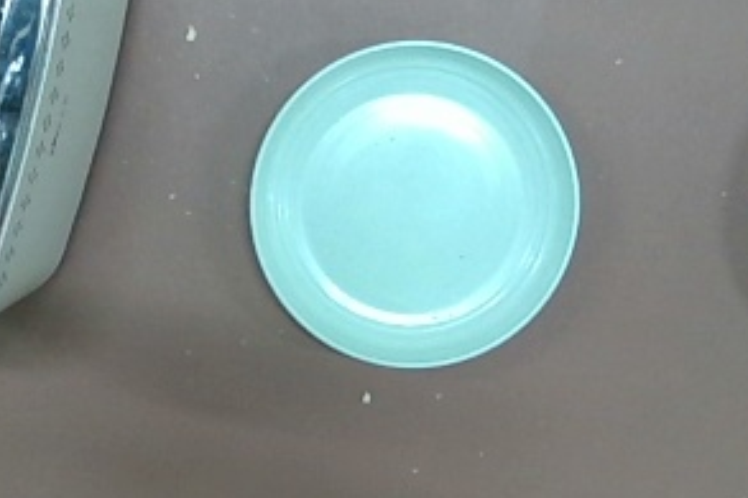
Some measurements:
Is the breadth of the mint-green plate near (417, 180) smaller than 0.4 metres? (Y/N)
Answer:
Y
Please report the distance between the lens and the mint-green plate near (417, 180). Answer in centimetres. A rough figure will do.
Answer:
61 centimetres
